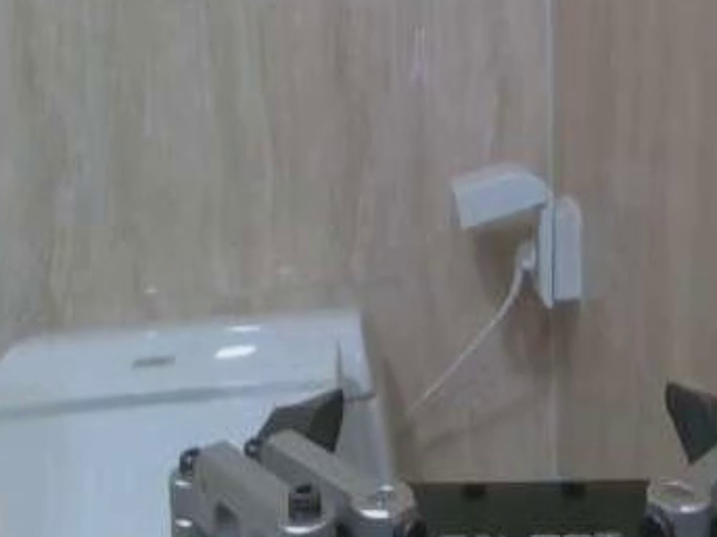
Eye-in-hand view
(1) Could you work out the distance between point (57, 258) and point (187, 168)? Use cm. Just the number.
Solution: 18.0
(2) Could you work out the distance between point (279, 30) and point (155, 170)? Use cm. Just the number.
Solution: 20.7
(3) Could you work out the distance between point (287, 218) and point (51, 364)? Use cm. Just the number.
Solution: 29.4
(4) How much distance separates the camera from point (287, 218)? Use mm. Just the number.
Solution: 908
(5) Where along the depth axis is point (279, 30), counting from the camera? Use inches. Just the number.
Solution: 35.2
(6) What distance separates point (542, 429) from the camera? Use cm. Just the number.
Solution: 89.0
